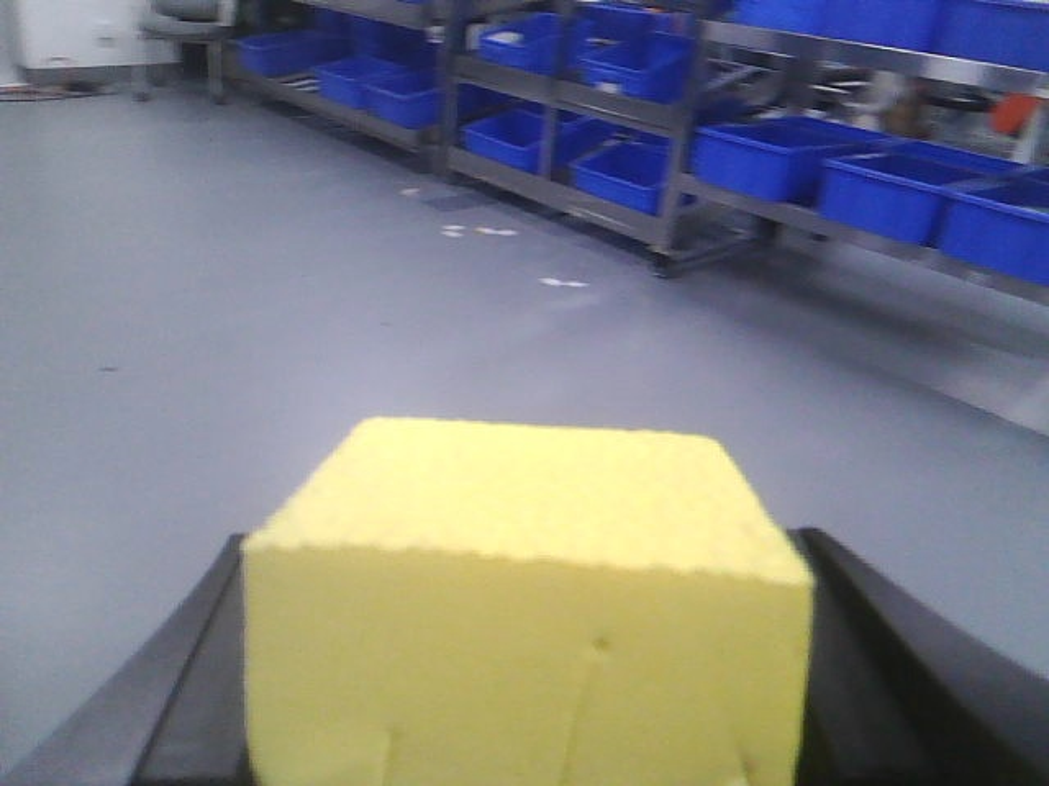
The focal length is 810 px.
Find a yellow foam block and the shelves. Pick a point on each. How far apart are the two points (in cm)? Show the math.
Yellow foam block: pixel (525, 588), depth ≈ 7.7 cm
Shelves: pixel (656, 99), depth ≈ 305.6 cm
Gap across the image ≈ 114.6 cm
Depth gap = 305.6 − 7.7 = 297.9 cm
Straight-line distance = √(gap across the image² + depth gap²) = √(114.6² + 297.9²) = 319.2 cm
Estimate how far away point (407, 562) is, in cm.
7.7
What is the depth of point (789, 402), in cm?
219.8
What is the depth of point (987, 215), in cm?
208.1
